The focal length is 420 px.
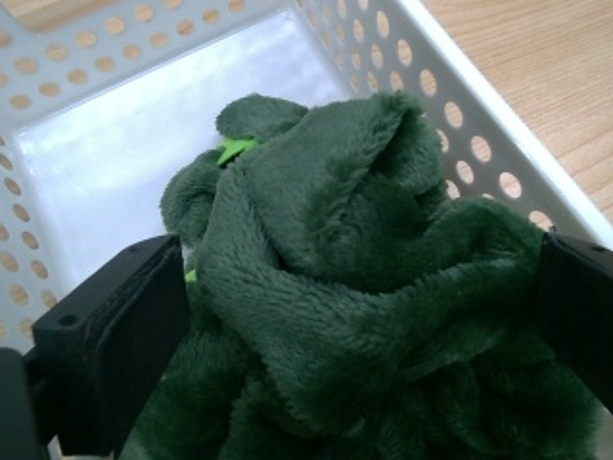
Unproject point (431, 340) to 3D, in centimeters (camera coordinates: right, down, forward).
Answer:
(2.7, 2.4, 8.8)

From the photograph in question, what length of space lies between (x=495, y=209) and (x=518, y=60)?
140mm

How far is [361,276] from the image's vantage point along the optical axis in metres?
0.085

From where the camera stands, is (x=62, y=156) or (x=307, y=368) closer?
(x=307, y=368)

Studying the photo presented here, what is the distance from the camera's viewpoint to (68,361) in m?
0.061

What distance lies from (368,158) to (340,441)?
0.229 feet

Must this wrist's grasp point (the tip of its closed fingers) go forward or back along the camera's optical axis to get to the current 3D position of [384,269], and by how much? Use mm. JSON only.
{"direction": "back", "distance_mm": 25}

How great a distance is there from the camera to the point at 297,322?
0.080 m

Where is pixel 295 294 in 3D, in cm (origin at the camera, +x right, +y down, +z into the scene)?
(-0.2, 1.3, 8.2)

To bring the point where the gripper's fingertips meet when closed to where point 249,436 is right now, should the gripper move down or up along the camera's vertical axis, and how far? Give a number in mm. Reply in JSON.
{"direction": "down", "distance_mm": 39}

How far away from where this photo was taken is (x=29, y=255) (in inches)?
6.68

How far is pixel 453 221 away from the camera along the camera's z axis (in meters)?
0.102

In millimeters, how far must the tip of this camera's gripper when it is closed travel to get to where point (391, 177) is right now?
26

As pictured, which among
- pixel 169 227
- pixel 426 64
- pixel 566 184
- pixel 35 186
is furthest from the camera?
pixel 35 186

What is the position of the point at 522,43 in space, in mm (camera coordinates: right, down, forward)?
(110, -96, 209)

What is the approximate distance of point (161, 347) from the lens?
83 mm

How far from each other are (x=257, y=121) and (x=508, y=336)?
117mm

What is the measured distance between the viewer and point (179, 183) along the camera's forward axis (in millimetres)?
161

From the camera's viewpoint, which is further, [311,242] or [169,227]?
[169,227]

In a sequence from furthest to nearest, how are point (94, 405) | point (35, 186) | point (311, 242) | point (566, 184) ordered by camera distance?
point (35, 186) > point (566, 184) > point (311, 242) > point (94, 405)

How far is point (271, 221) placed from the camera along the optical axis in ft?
0.297

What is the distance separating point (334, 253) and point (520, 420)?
0.081 m

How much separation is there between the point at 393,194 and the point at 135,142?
0.495 feet

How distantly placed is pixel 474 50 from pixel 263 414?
20.0cm

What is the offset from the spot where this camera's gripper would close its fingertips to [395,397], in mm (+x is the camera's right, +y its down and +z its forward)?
(16, 45, 16)

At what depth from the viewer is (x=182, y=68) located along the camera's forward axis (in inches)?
8.38

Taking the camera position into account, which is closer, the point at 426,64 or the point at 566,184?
the point at 566,184
